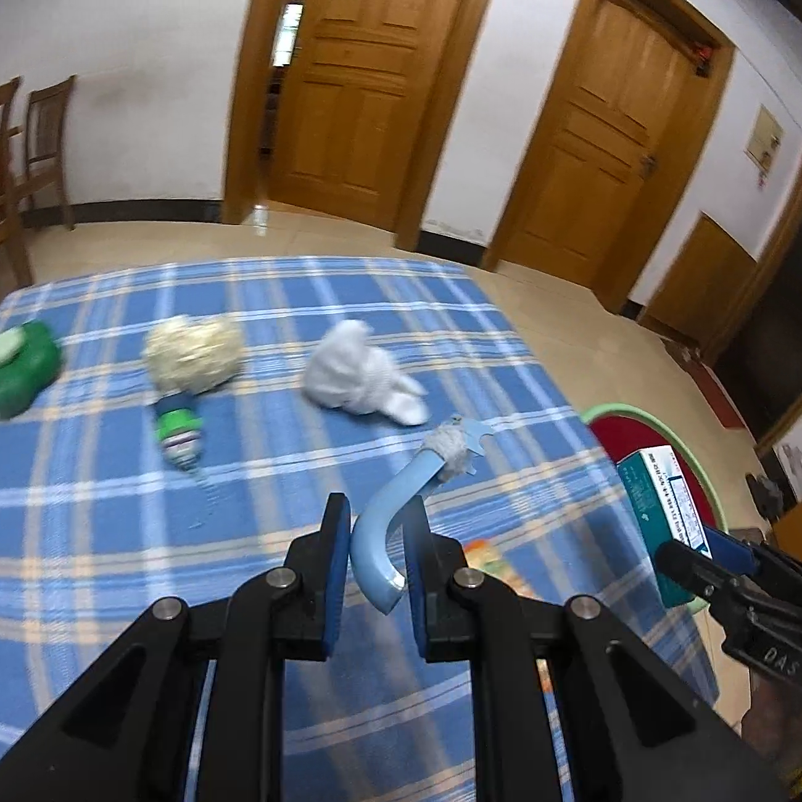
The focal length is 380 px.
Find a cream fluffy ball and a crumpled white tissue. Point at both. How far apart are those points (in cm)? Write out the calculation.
Cream fluffy ball: pixel (194, 355), depth ~ 21.1 cm
Crumpled white tissue: pixel (360, 371), depth ~ 23.0 cm
Difference in the image plane ~ 10.2 cm
Depth difference = 23.0 - 21.1 = 1.9 cm
Total distance = sqrt(difference in the image plane**2 + depth difference**2) = sqrt(10.2**2 + 1.9**2) = 10.4 cm
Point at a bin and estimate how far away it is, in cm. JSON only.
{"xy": [641, 417], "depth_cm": 37.3}
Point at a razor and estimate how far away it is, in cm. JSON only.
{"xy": [385, 519], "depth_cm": 10.7}
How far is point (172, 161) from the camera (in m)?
1.347
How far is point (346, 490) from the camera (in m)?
0.217
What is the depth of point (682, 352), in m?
1.838
